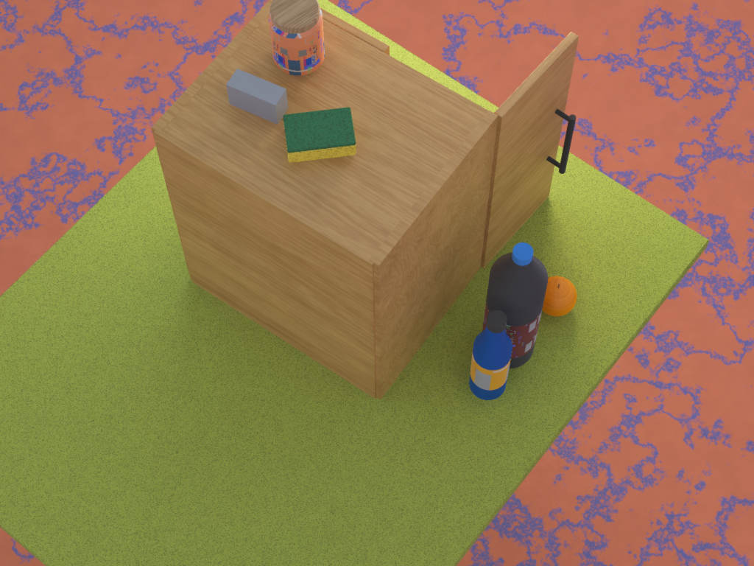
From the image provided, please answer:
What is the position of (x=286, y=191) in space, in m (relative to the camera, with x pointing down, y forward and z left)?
(-0.126, 1.955, 0.125)

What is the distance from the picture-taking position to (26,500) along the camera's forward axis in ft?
7.271

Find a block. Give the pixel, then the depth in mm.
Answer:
(257, 96), 1974 mm

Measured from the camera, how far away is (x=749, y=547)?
2.999 m

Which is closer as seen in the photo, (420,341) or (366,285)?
(366,285)

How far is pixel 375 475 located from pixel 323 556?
0.153 metres

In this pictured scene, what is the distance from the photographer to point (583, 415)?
3.145m

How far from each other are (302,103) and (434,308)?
0.438 m

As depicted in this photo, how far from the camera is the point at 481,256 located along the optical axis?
237.2 cm

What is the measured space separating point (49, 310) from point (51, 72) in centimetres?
138.4

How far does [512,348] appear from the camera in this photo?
7.151 feet

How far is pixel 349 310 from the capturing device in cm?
207.2

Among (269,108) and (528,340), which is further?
(528,340)

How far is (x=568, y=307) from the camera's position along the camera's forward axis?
2.322 meters

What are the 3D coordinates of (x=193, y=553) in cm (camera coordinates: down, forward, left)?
(41.5, 217.4, 28.2)

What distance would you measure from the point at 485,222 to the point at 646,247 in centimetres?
32.2

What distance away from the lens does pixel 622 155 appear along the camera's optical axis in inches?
136.56

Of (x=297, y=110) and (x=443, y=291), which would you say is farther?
(x=443, y=291)

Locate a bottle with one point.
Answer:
(491,358)
